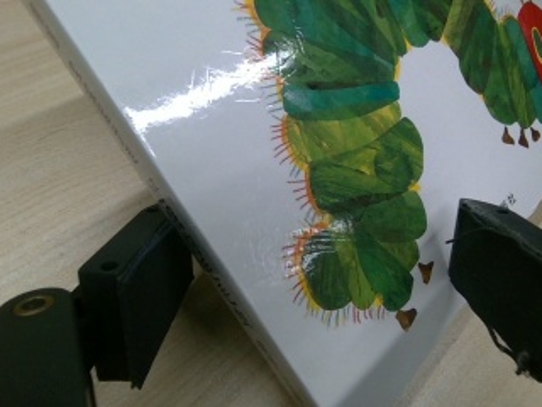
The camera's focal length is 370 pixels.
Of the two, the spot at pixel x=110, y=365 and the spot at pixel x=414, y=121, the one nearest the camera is the spot at pixel x=110, y=365.
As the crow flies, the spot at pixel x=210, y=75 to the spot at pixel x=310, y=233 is 3.8 cm.
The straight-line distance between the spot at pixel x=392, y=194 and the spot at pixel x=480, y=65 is 6.5 cm.
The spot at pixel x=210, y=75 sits 7.4 cm from the camera.
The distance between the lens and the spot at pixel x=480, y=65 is 11.6 cm.
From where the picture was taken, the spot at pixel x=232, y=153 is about 7.4 cm away.
